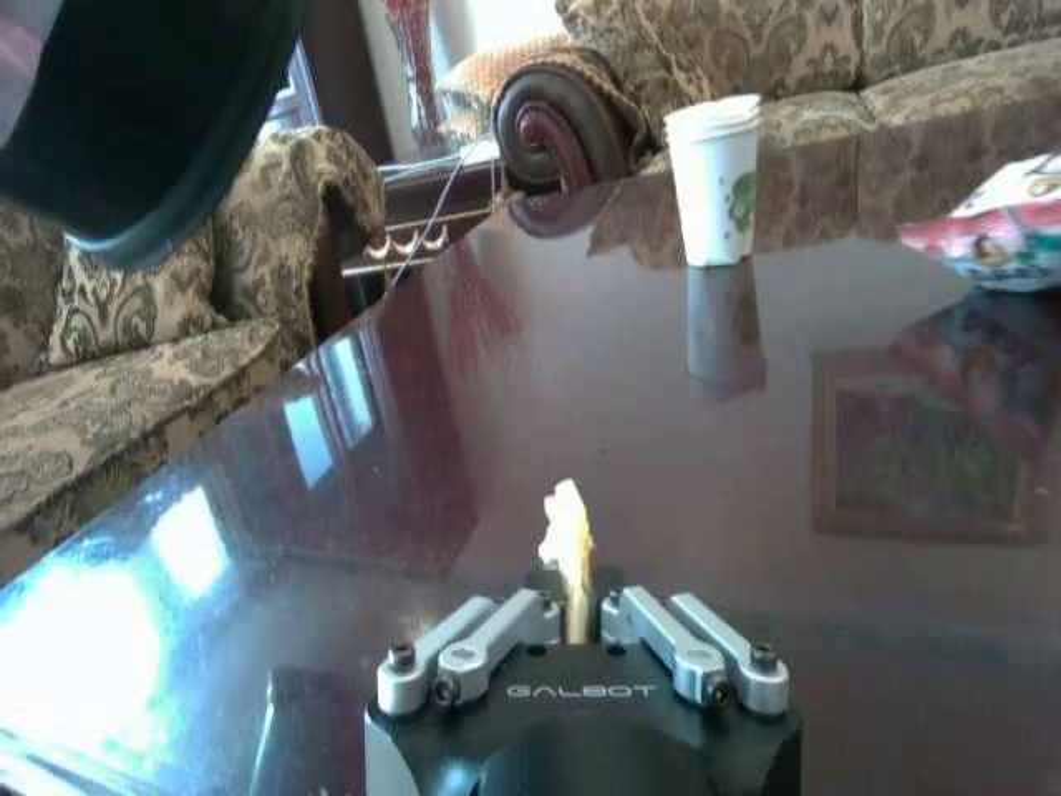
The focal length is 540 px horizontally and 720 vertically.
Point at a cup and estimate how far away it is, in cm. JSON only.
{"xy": [713, 136], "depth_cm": 42.5}
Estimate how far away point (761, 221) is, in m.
0.551
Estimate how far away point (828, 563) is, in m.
0.194
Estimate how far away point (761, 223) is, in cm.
54.3
